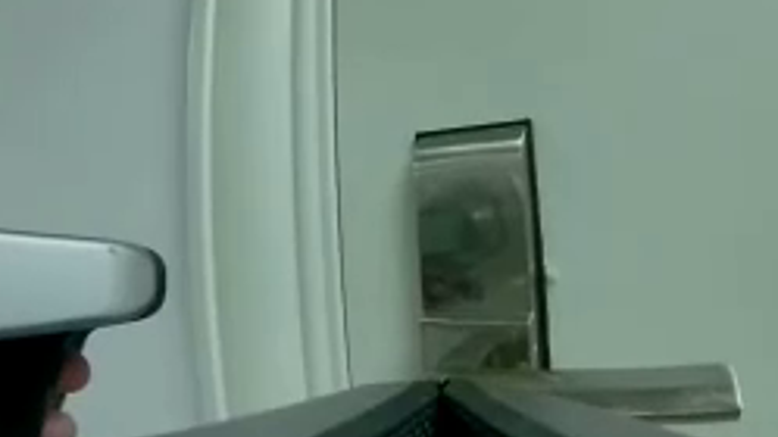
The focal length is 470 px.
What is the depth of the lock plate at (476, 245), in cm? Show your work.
Actual size ≈ 6.8 cm
Opposite edges: (416, 253), (541, 245)
Apparent size = √((541 − 416)² + (253 − 245)²) = 125 px
Depth = focal length × actual size / apparent size = 470 × 6.8 / 125 = 25.6 cm
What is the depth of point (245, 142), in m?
0.308
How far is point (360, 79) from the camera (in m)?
0.292
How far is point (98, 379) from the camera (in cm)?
39.6
